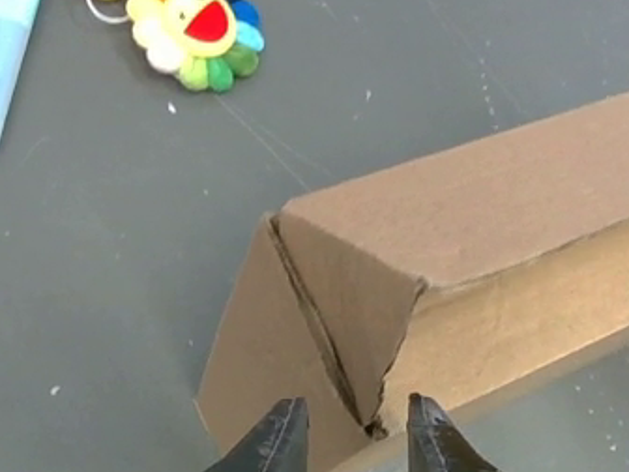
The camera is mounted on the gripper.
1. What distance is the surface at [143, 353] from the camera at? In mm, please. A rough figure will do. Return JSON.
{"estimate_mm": 336}
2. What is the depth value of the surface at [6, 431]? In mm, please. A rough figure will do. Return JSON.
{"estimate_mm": 308}
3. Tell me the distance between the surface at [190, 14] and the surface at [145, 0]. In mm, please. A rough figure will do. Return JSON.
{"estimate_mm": 23}
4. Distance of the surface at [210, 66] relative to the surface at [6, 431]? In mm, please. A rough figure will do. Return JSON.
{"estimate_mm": 209}
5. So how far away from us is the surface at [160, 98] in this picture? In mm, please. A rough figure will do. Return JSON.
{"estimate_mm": 400}
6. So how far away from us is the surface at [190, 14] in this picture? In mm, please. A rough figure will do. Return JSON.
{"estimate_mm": 400}
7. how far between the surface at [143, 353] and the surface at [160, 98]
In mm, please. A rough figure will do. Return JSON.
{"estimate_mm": 140}
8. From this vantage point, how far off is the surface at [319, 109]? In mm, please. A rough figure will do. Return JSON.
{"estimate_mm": 422}
